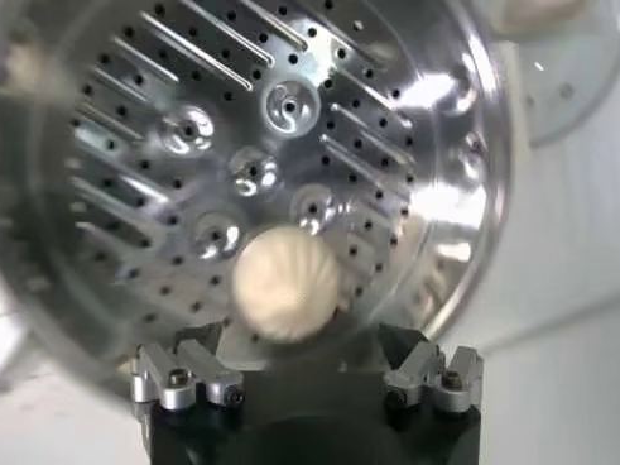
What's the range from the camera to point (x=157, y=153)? roughly 28.5 centimeters
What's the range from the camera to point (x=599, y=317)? roughly 49.0 centimeters
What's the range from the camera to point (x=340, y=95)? roughly 31.6 centimeters
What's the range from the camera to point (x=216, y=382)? roughly 14.7 centimeters
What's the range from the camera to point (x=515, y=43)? roughly 50.3 centimeters
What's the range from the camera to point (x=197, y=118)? roughly 28.9 centimeters
